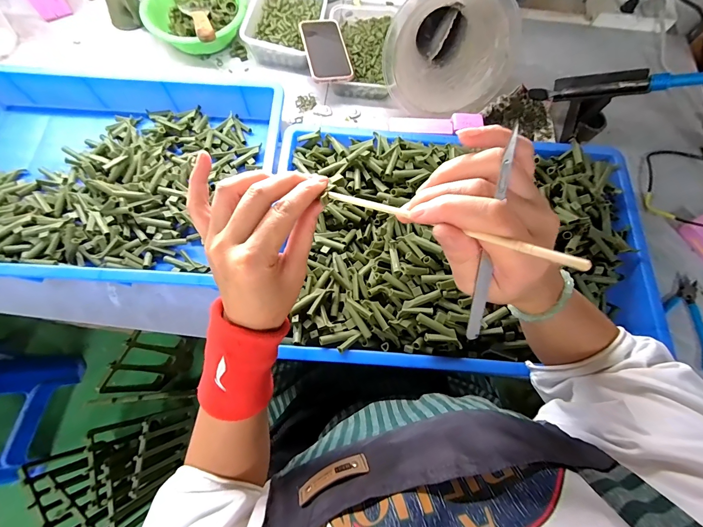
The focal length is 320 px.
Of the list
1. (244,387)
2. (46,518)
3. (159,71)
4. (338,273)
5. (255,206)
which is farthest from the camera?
(46,518)

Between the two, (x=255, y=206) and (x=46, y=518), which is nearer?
(x=255, y=206)

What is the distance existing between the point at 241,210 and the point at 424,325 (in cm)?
28.4

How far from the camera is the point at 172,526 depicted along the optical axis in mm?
280

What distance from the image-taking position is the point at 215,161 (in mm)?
572

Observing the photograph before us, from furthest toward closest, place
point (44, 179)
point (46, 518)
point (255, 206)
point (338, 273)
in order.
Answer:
point (46, 518) → point (44, 179) → point (338, 273) → point (255, 206)

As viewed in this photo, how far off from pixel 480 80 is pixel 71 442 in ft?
5.224

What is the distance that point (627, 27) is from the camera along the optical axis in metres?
0.770

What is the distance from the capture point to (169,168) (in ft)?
1.793

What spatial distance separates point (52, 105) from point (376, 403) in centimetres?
79.7

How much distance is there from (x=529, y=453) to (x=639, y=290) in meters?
0.377

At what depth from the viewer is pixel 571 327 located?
29.2cm

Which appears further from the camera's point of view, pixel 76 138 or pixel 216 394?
pixel 76 138

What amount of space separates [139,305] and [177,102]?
1.243ft

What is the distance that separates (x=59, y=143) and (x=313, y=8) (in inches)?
22.26

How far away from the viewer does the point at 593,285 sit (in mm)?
453

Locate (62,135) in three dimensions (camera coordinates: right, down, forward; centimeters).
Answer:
(-53.9, -23.9, 59.6)

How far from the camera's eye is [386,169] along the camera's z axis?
49.5 cm

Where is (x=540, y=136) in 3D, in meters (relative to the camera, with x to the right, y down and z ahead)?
(0.368, -0.248, 0.621)

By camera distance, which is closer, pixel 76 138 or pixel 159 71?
pixel 76 138

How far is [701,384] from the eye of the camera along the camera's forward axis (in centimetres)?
27.5

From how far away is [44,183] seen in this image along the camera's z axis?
54.3cm

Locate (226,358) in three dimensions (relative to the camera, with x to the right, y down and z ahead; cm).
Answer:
(-10.0, 7.6, 25.5)
